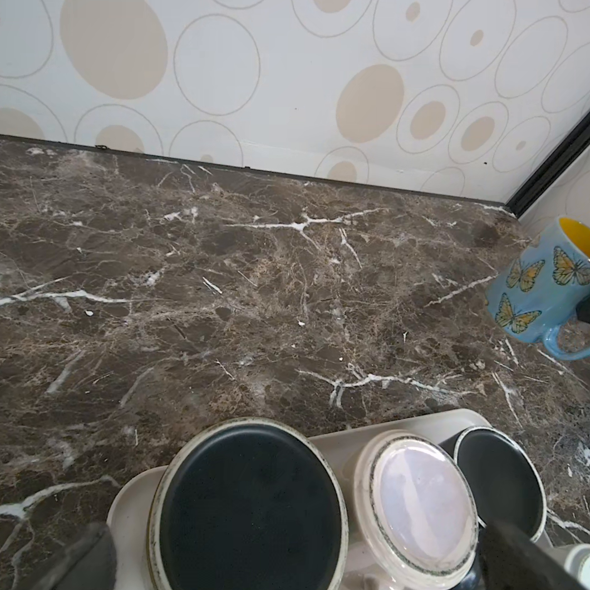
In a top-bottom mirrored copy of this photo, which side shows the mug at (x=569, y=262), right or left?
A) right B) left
A)
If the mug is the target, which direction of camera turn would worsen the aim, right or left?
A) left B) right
A)
